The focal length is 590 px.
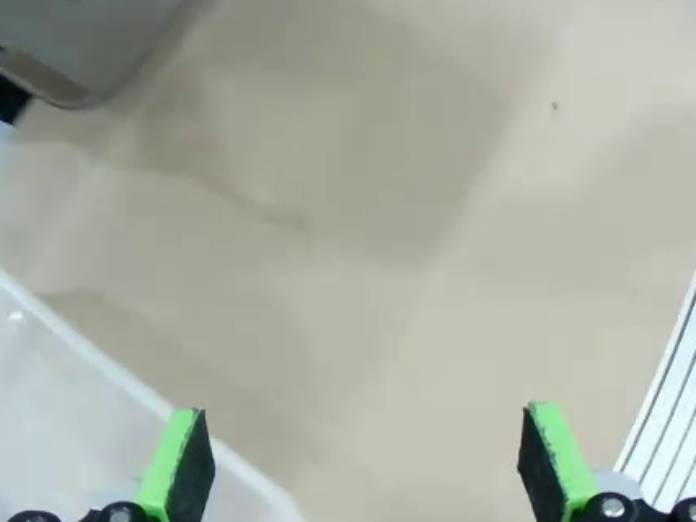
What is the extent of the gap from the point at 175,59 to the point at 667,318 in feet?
1.60

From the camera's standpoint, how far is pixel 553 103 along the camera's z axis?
0.49 m

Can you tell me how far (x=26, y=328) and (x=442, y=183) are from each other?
1.187ft

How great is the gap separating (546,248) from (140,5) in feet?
1.17

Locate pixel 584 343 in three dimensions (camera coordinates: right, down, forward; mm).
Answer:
(193, 69, 453)

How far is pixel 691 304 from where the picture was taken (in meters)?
0.60

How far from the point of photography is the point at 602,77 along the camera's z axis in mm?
503

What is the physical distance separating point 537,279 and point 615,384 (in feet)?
0.37

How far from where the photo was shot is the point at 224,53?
0.48m

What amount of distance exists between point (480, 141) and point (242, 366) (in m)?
0.27

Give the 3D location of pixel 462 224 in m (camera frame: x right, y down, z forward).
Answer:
(0.092, -0.029, 0.467)

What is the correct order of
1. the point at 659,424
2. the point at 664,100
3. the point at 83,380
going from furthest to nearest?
the point at 659,424 > the point at 664,100 > the point at 83,380

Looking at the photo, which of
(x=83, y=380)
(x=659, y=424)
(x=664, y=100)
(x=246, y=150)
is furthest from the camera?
(x=659, y=424)

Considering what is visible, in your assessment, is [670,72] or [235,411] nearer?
[235,411]

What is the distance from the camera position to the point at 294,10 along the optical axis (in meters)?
0.50

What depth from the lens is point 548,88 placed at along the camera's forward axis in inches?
19.51

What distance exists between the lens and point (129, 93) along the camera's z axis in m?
0.47

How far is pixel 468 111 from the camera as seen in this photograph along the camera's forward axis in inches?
19.14

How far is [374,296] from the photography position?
0.45 metres

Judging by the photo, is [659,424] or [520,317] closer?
[520,317]

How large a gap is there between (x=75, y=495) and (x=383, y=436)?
250 millimetres

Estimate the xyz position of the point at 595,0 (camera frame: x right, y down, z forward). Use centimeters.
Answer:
(25.1, -26.3, 52.0)

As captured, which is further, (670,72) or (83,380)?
(670,72)
